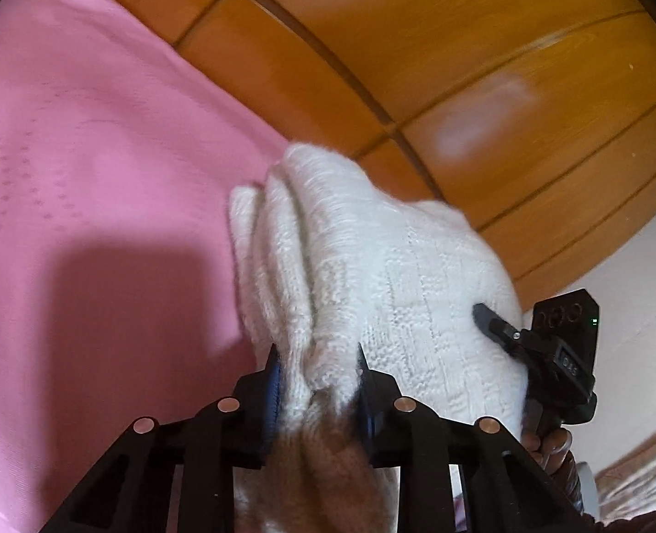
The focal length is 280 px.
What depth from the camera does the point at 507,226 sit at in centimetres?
66.5

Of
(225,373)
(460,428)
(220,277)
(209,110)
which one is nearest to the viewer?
(460,428)

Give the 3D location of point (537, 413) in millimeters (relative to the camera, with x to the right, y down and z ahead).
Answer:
(177, 118, 161)

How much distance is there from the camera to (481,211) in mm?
622

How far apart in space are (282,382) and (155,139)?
0.178 m

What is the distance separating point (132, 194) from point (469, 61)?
1.791 ft

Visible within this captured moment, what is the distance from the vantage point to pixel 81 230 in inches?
3.39

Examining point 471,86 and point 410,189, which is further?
point 410,189

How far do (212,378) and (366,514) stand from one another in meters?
0.087

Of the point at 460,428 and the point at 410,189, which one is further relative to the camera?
the point at 410,189

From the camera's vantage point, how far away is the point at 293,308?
12.3cm

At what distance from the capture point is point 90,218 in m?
0.092

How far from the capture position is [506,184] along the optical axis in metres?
0.562

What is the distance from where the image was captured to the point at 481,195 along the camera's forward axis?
58.7 cm

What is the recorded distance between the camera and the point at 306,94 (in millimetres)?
403

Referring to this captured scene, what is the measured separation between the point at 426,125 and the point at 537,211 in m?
0.454

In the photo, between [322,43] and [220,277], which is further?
[322,43]

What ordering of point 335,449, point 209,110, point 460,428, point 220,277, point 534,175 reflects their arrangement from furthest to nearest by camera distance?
1. point 534,175
2. point 209,110
3. point 220,277
4. point 335,449
5. point 460,428

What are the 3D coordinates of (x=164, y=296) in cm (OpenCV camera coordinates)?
(-7.3, 1.3, 11.0)

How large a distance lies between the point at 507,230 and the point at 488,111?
36.9 cm

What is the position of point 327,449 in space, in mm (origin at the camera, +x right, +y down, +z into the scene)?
(0, 69, 90)

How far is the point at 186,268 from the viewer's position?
130 millimetres

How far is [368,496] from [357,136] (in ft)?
1.669
